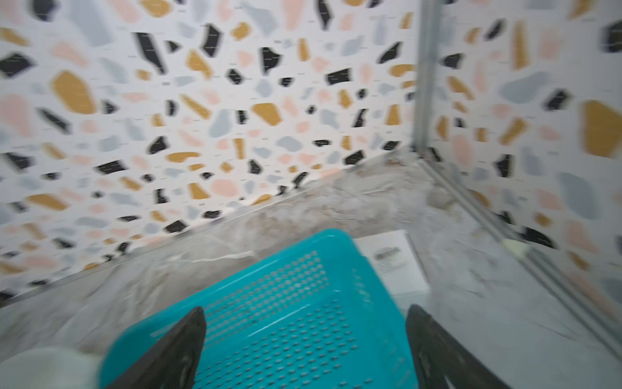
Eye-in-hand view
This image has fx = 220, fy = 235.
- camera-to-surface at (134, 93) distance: 0.383 metres
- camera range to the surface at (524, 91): 0.307 metres
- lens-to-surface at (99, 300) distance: 0.482 metres
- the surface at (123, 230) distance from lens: 0.550 metres
